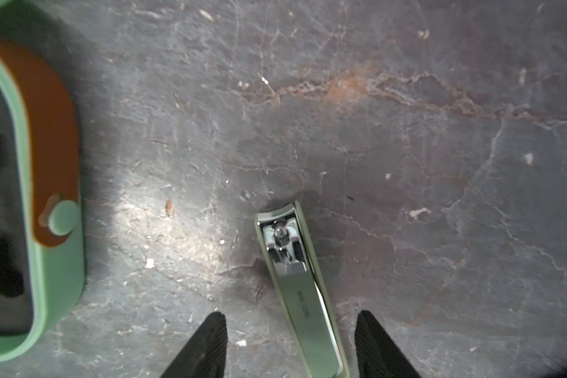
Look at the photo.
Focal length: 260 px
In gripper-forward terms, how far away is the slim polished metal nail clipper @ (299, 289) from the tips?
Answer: 0.016 m.
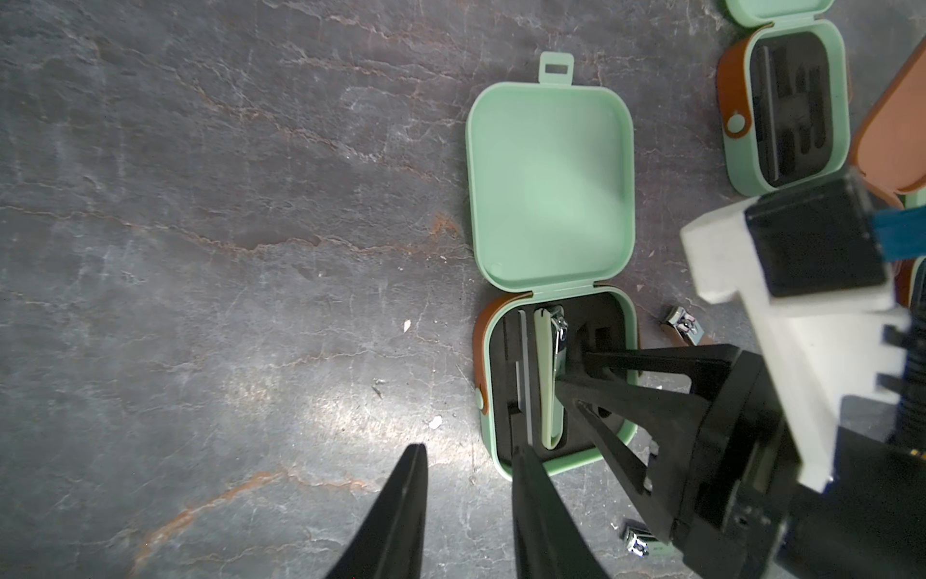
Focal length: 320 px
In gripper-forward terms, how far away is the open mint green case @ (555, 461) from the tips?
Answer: 0.076 m.
